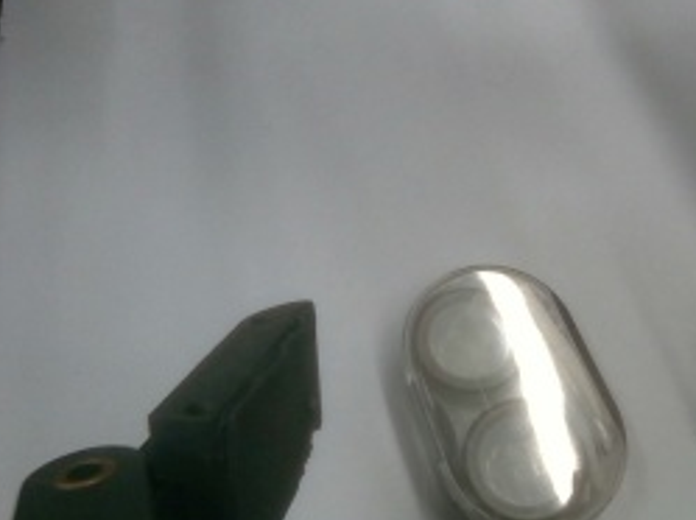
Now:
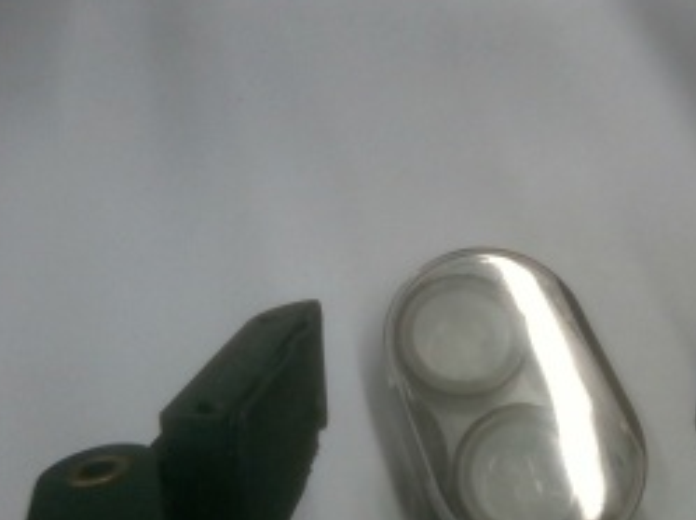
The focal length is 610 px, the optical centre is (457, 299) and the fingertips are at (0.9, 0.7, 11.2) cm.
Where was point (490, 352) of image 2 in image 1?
[493, 354]
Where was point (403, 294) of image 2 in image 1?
[421, 303]
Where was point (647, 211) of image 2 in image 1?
[631, 233]
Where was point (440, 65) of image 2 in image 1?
[447, 97]
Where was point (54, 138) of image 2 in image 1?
[104, 156]
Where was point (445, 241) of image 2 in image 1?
[454, 256]
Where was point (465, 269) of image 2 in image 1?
[473, 283]
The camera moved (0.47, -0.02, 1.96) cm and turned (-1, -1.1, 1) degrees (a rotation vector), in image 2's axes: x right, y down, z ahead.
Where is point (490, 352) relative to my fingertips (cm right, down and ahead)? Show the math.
Match in image 1: (493, 354)
Lens distortion: small
Corrected for the turn = (493, 354) rotated by (1, 1.1, -1) degrees = (506, 343)
Shift in x = 506 − 490 = 16 px
Pixels from centre = 506 − 457 = 49 px
Depth = (focal length × move right − pixels from centre × move ahead) / shift = (610 × 0.47 − 49 × 1.96) / 16 = (286.7 − 96.04) / 16 = 190.66 / 16 = 11.9 cm
Right of the camera = (x − centre x) × depth / focal length = (490 − 457) × 11.9 / 610 = 0.6 cm
Down from the camera = (y − centre y) × depth / focal length = (352 − 299) × 11.9 / 610 = 1.0 cm
From the fingertips = (right, down, depth) − fingertips = (0.6, 1.0, 11.9) − (0.9, 0.7, 11.2) = (-0.3, 0.3, 0.7) cm
Would closing now pinch that exact spot? maybe
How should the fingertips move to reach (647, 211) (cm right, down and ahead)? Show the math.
Match in image 1: (631, 233)
Lens distortion: small
Corrected for the turn = (631, 233) rotated by (1, 1.1, -1) degrees = (643, 219)
Shift in y = 219 − 211 = 8 px, too small to triangulate
Estimated depth ≈ 15.6 cm
Right of the camera = (x − centre x) × depth / focal length = (647 − 457) × 15.6 / 610 = 4.9 cm
Down from the camera = (y − centre y) × depth / focal length = (211 − 299) × 15.6 / 610 = -2.3 cm
From the fingertips = (right, down, depth) − fingertips = (4.9, -2.3, 15.6) − (0.9, 0.7, 11.2) = (4.0, -3.0, 4.4) cm
Would closing now pinch that exact spot? no
